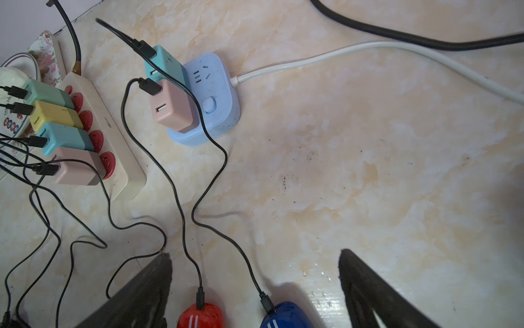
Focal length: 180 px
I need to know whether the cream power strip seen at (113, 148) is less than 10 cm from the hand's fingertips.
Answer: No.
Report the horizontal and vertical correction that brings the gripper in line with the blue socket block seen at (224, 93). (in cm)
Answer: Move 4 cm left and 5 cm up to align with the blue socket block seen at (224, 93).
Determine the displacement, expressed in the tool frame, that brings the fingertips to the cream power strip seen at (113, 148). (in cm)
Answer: Measured from the fingertips in the tool frame, the cream power strip seen at (113, 148) lies 21 cm left, 2 cm down and 18 cm forward.
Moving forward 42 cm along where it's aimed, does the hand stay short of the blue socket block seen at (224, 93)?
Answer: No.
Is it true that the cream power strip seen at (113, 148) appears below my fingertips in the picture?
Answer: No.
